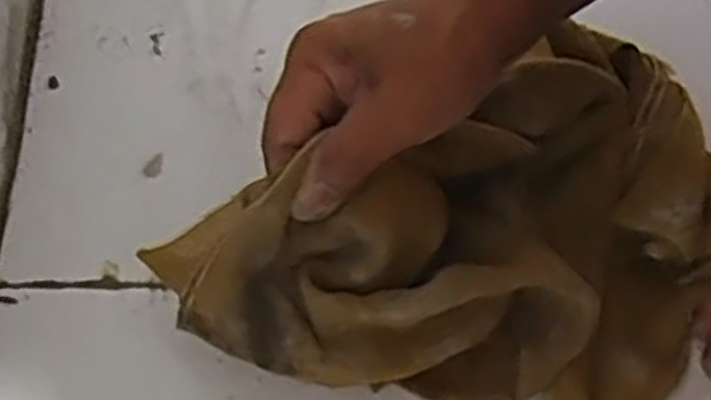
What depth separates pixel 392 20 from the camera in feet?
1.346

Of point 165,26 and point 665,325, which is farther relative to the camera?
point 165,26

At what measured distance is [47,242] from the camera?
0.493 meters

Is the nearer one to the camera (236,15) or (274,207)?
(274,207)

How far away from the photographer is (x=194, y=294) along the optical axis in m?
0.422

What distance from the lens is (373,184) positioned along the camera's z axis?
422 mm

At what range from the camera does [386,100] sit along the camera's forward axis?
40.4 centimetres

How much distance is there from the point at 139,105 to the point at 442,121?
205 mm

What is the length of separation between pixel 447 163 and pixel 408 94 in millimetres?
68

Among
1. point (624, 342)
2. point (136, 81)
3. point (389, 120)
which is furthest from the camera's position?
point (136, 81)

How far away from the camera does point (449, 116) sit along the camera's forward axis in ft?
1.367

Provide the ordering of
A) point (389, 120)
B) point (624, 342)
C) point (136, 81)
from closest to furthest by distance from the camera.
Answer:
1. point (389, 120)
2. point (624, 342)
3. point (136, 81)

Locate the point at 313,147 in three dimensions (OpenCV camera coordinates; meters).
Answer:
(-0.017, -0.021, 0.410)

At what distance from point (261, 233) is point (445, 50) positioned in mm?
106

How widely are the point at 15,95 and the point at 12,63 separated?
0.017 metres

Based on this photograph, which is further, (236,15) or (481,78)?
(236,15)

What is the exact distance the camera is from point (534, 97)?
1.583 feet

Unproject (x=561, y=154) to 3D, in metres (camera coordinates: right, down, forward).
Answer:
(0.104, -0.023, 0.502)

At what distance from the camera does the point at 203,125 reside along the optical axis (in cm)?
54.4

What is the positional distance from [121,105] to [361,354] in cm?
21.2

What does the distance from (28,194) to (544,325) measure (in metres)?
0.268

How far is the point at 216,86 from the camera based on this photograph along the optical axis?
0.558 metres

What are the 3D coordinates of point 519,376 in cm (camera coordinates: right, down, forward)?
(7.6, 8.2, 45.3)
